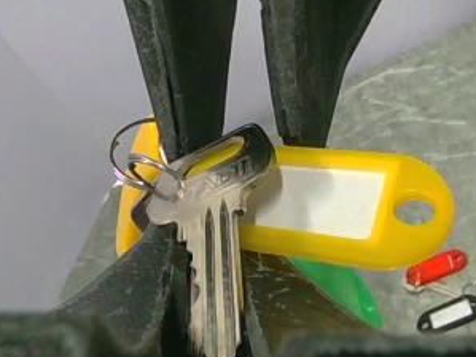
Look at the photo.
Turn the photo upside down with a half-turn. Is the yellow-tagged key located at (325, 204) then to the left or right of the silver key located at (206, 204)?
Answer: left
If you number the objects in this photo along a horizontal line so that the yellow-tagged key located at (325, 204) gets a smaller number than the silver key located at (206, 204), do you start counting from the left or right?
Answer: right
